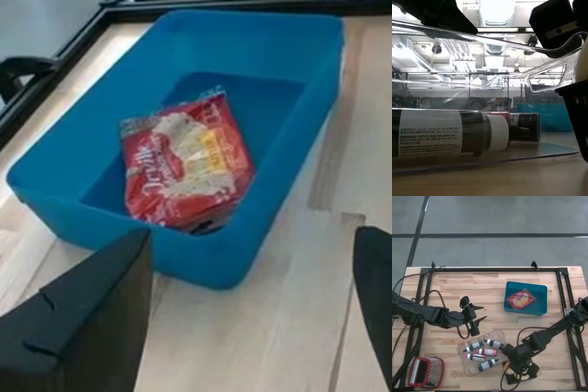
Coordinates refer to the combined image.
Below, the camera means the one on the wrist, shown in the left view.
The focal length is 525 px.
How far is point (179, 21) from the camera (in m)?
0.52
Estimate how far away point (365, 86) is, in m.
0.47
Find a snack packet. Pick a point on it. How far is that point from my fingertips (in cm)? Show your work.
Where the fingertips would meet: at (257, 246), depth ≈ 11.0 cm
Snack packet: at (179, 166), depth ≈ 41.1 cm
Ahead = object depth − fingertip depth = 41.1 − 11.0 = 30.1 cm
Right of the fingertips ≈ -3.3 cm
Down from the fingertips ≈ -1.0 cm
Distance = √(ahead² + right² + down²) = √(30.1² + (-3.3)² + (-1.0)²) = 30.3 cm
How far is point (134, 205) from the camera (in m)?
0.39
